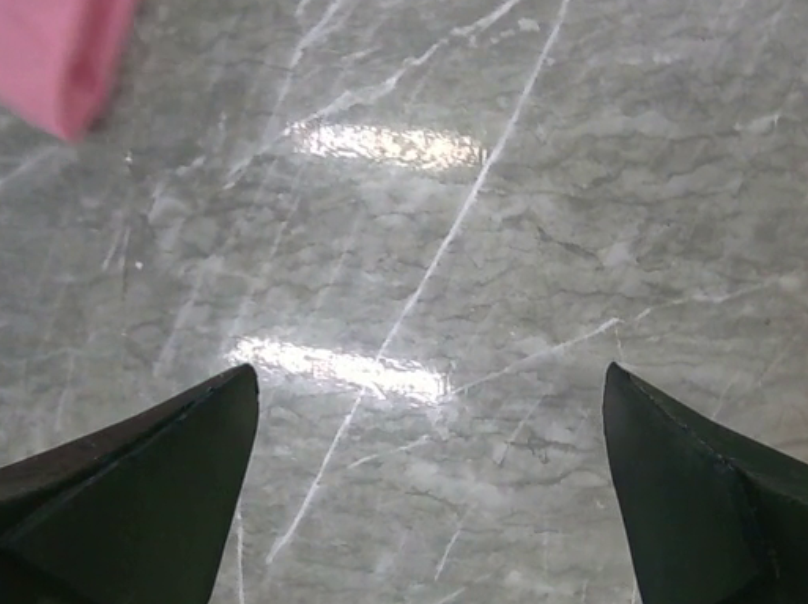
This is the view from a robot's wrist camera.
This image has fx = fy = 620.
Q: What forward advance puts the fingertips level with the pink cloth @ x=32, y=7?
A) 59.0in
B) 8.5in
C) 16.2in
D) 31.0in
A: B
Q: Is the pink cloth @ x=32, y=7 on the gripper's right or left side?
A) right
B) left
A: B
